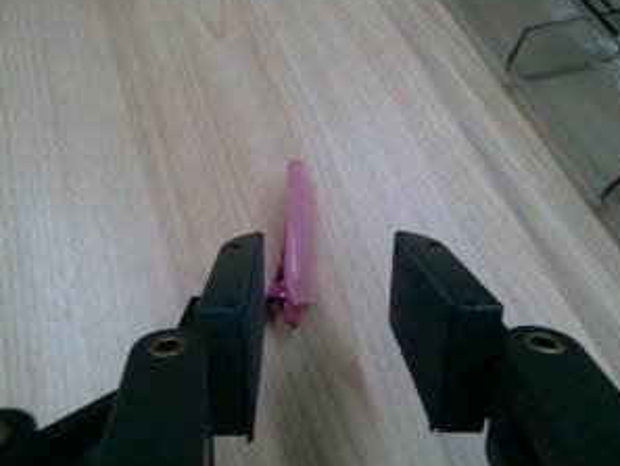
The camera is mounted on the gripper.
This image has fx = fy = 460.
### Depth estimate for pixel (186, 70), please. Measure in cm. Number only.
17.3

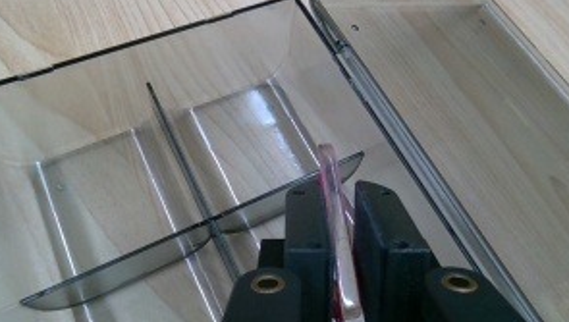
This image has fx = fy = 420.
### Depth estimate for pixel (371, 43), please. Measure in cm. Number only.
21.3

